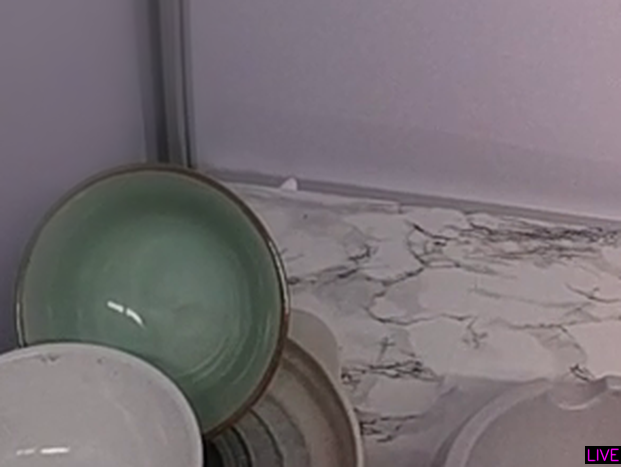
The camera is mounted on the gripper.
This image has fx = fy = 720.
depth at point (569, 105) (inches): 18.6
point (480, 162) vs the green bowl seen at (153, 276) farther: point (480, 162)
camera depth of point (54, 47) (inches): 15.1
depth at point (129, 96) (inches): 19.4
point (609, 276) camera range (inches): 16.8
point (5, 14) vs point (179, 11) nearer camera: point (5, 14)
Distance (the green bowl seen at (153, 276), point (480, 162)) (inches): 11.1
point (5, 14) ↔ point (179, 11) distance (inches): 6.8
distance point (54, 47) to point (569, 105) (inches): 13.4
